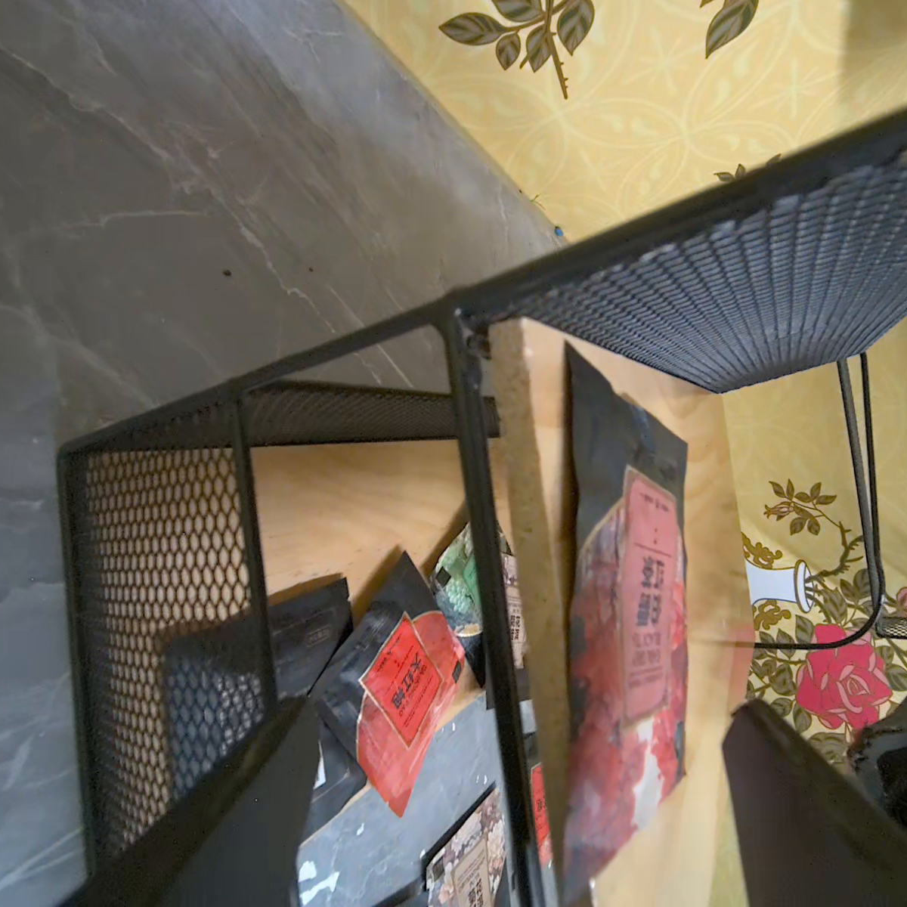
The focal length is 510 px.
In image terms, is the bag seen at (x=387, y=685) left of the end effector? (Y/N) Y
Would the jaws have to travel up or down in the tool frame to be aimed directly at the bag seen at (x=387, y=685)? down
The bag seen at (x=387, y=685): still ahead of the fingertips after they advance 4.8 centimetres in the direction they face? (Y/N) Y
